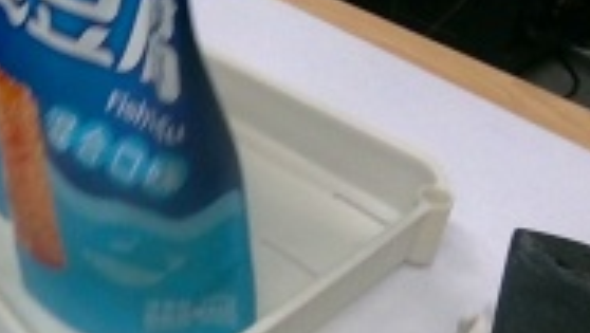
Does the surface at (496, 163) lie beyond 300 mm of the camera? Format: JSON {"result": true}
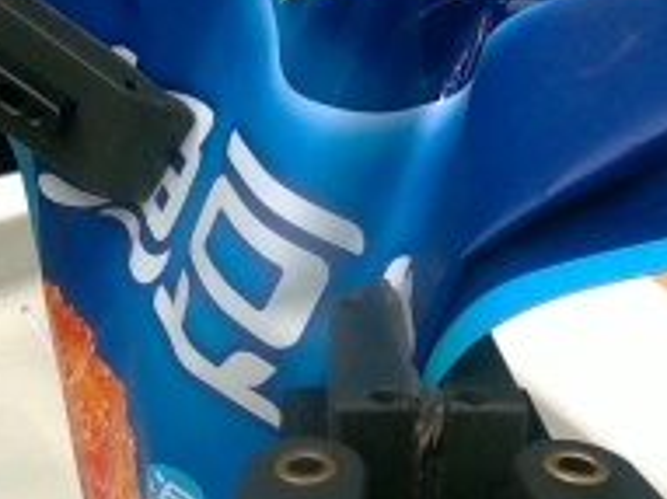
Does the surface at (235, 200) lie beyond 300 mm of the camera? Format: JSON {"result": false}
